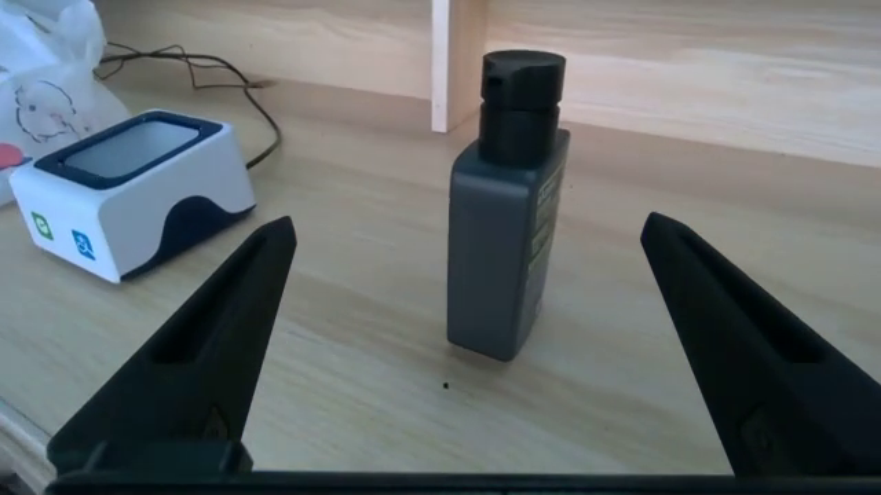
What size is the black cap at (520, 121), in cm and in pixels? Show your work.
Physical size ≈ 4.1 cm
Edges: (518, 165), (525, 50)
Size in the image = sqrt((525 - 518)^2 + (165 - 50)^2) = 115 px
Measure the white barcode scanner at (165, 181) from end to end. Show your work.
Physical size ≈ 13.7 cm
Edges: (33, 241), (240, 149)
Size in the image = sqrt((240 - 33)^2 + (241 - 149)^2) = 227 px
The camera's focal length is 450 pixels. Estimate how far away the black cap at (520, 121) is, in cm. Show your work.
Depth = focal length * physical size / size in the image = 450 * 4.1 / 115 = 16.0 cm
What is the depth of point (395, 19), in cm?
51.9
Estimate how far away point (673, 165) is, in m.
0.390
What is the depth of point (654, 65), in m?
0.410
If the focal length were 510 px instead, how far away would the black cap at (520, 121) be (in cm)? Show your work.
Depth = focal length * physical size / size in the image = 510 * 4.1 / 115 = 18.2 cm
